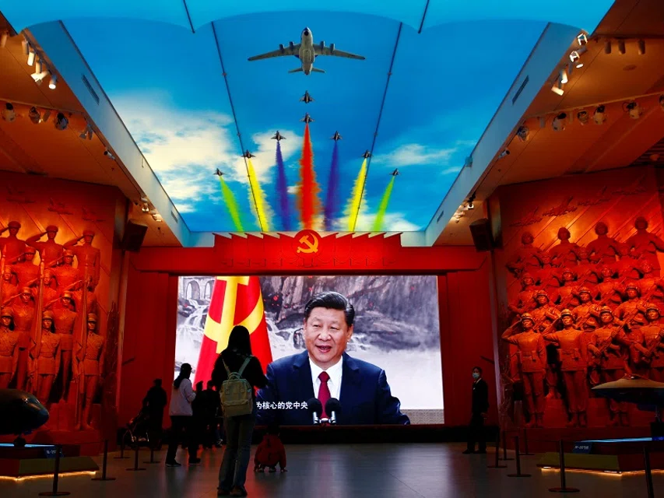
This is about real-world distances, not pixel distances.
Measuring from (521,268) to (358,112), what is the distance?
12.9 feet

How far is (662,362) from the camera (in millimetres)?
9889

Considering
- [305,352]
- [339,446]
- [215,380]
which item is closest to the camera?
[215,380]

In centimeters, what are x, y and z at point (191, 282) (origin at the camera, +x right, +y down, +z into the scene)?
(-359, 86, 1577)

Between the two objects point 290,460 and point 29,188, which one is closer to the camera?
point 290,460

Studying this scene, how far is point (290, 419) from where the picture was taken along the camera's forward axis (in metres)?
14.3

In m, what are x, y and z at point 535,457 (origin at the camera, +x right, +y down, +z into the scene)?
(2.86, 2.93, 8.83)

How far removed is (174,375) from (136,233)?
448 cm

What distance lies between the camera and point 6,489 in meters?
5.35

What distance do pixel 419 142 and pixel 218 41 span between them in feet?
15.0

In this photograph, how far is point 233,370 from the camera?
495cm

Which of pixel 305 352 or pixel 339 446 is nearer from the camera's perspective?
pixel 339 446

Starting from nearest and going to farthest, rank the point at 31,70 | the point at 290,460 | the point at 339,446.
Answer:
the point at 31,70
the point at 290,460
the point at 339,446

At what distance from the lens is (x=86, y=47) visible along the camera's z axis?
853 cm

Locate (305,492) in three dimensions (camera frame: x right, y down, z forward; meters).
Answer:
(-0.21, 1.96, 5.00)

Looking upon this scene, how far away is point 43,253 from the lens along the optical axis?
34.2ft

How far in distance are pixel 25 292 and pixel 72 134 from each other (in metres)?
2.82

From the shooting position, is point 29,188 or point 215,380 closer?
point 215,380

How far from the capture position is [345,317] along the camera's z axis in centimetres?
1542

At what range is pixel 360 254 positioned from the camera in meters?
14.8

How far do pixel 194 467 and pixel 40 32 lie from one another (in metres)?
5.48

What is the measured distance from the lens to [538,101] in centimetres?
855

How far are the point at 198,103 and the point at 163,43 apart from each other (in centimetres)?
162
